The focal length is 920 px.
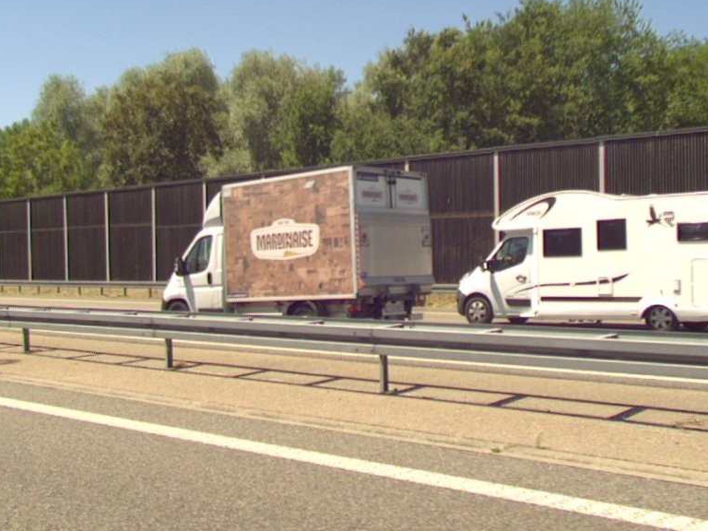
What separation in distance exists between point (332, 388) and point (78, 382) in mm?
3499

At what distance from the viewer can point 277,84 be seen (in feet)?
190

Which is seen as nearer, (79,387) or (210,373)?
(79,387)

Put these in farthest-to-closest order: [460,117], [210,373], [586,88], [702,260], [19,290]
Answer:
[19,290]
[586,88]
[460,117]
[702,260]
[210,373]

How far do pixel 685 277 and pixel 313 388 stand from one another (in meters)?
9.74

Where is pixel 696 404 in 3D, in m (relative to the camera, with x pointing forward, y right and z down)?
(9.40, 3.47, 1.37)

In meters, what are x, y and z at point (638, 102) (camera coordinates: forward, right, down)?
(47.99, 14.78, -8.25)

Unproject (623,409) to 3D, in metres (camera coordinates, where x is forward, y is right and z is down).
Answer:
(9.12, 2.66, 1.38)

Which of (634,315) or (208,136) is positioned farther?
(208,136)

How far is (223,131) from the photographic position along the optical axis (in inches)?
2026

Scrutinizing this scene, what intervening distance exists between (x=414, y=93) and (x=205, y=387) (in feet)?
121

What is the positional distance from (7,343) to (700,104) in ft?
139

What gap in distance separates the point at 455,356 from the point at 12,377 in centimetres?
676

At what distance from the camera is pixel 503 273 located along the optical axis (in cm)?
1329

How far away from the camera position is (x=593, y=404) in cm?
941

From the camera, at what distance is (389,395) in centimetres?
1052

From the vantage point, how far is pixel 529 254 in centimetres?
1343

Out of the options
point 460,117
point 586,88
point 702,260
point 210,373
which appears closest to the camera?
point 210,373

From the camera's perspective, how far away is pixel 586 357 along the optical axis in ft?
28.0

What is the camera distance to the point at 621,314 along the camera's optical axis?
1883cm

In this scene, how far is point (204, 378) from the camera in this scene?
12.2 m

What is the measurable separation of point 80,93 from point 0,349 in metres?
62.3

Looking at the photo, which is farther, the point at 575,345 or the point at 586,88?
the point at 586,88
